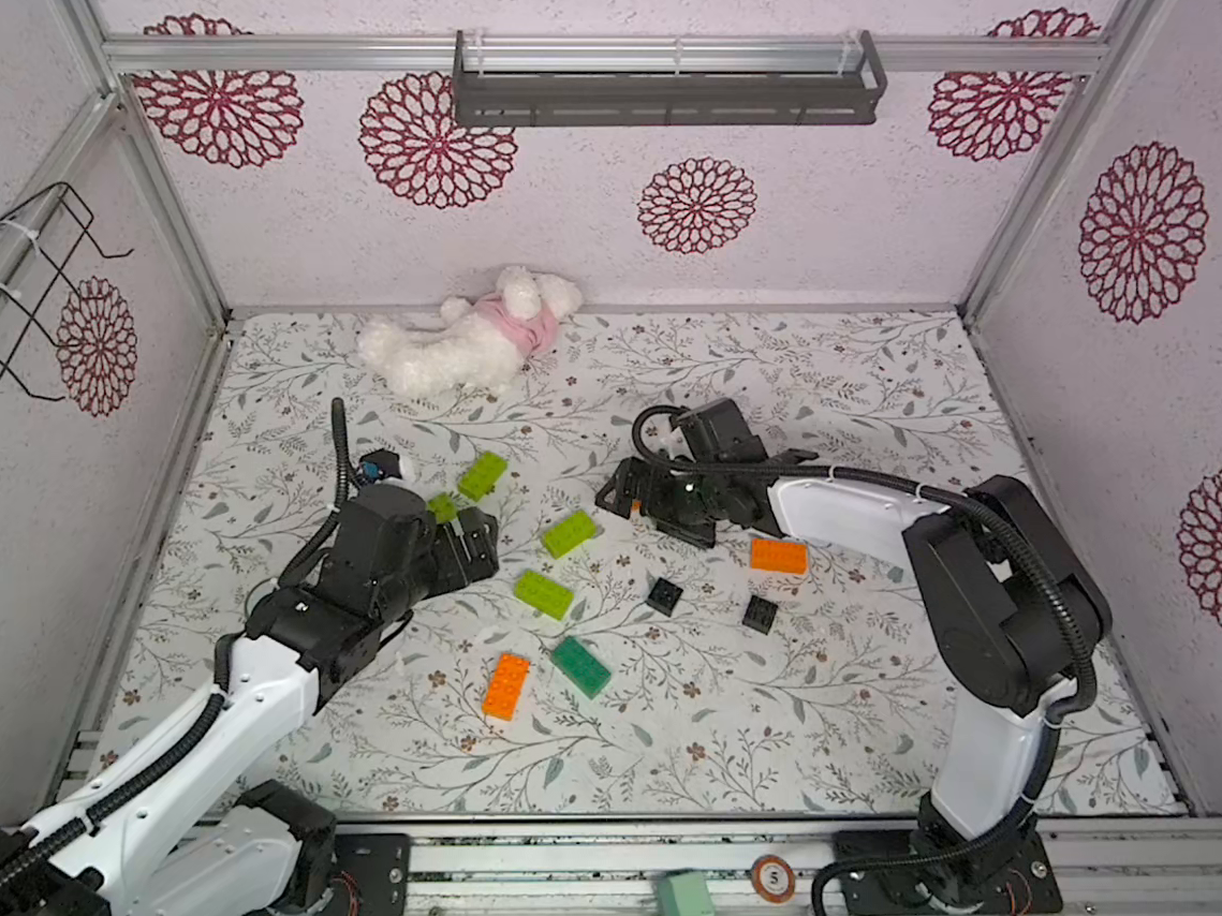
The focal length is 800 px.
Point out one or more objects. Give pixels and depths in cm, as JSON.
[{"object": "white plush toy pink shirt", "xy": [483, 345], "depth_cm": 107.1}, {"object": "dark green lego brick", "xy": [569, 655], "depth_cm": 87.9}]
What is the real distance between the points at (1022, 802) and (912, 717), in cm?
25.7
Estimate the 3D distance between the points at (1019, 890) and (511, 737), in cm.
49.8
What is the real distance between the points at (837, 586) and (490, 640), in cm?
41.6
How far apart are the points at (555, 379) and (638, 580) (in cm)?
33.3
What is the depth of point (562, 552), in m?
0.977
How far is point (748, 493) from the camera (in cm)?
73.2
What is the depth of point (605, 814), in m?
0.801
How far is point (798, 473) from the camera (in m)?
0.703
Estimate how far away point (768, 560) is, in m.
0.959
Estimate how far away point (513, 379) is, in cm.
112.5
